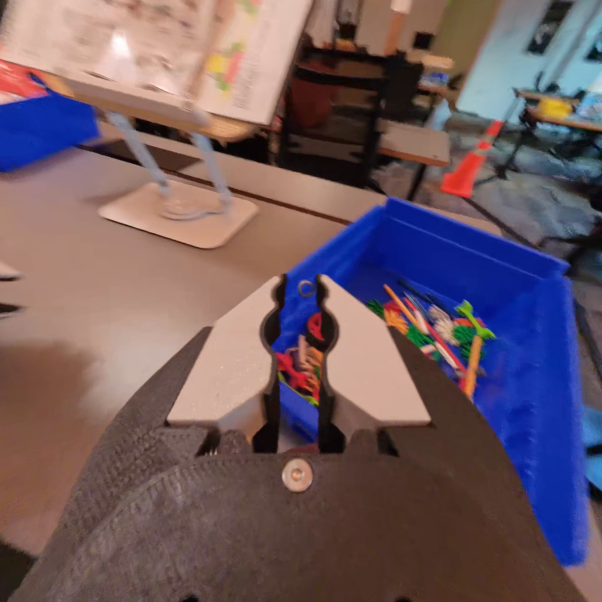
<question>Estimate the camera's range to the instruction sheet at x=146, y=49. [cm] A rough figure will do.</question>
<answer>Roughly 31 cm from the viewpoint.</answer>
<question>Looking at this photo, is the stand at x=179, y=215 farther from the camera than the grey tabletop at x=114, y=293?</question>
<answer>Yep.</answer>
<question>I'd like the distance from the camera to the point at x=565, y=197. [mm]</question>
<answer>Roughly 3080 mm from the viewpoint.</answer>
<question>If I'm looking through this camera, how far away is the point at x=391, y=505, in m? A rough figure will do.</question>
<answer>It's roughly 0.05 m from the lens.</answer>
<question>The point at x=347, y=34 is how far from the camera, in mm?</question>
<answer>4173 mm from the camera.</answer>
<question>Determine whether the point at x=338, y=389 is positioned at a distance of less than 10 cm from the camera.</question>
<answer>Yep.</answer>
